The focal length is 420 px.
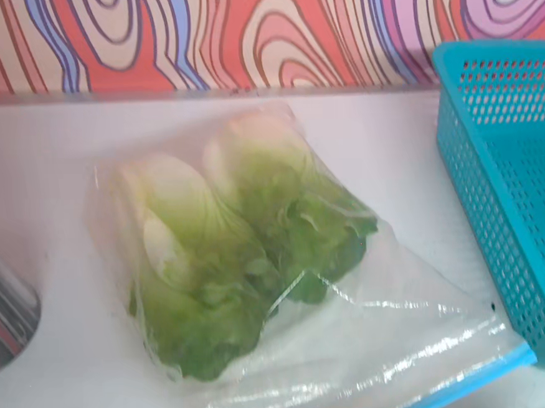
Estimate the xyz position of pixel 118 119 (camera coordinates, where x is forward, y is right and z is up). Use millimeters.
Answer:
(505, -164, 86)

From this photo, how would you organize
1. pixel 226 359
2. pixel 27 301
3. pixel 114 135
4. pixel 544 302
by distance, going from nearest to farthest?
pixel 544 302 < pixel 226 359 < pixel 27 301 < pixel 114 135

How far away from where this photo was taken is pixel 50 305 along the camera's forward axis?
382 millimetres

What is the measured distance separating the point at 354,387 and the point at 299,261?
117 mm

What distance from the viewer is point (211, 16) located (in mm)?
501

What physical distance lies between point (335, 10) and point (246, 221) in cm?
30.6

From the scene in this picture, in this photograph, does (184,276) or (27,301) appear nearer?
(184,276)

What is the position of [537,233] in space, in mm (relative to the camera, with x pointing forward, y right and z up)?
(424, 297, -31)

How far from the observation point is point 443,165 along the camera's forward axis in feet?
1.575

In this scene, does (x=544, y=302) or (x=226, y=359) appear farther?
(x=226, y=359)

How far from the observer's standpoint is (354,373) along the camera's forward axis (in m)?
0.344

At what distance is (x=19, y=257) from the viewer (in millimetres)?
407

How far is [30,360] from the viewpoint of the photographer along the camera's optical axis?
35.6 cm

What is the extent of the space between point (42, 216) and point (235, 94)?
24.4 centimetres

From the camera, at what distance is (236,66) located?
1.800 feet

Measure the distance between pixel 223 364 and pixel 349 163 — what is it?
0.818ft

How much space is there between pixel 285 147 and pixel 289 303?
0.132 meters

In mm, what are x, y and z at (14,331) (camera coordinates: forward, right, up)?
(346, -187, -90)

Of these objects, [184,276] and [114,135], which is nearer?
[184,276]

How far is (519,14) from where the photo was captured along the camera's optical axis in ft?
1.727

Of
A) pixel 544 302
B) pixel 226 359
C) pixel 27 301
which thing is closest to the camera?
pixel 544 302

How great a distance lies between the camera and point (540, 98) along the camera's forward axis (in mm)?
488

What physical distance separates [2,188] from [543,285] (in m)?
0.486
